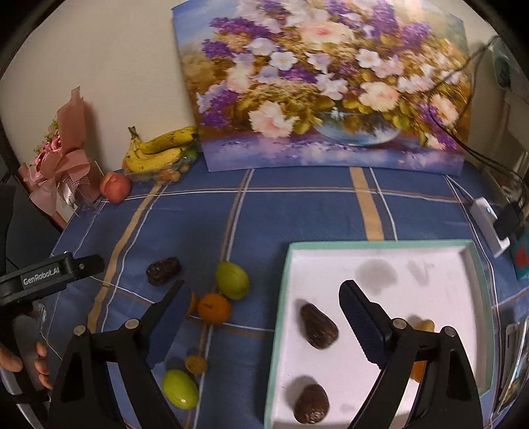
Suppose an object were set at the exact midpoint of the green pear-shaped fruit at (232, 279) and the dark fruit at (320, 329). Would it show up left of the green pear-shaped fruit at (232, 279) in the image? -> No
Towing the flower painting and the dark fruit at (320, 329) away from the lens together, is the flower painting the trailing one? -> No
Suppose a bug flipped the camera feed horizontally. Would the dark fruit at (320, 329) then show up to the left or right of the green pear-shaped fruit at (232, 279)? -> Left
If a horizontal line sweeps down the photo from its top edge, which would it touch first, the flower painting or the green pear-shaped fruit at (232, 279)? -> The flower painting
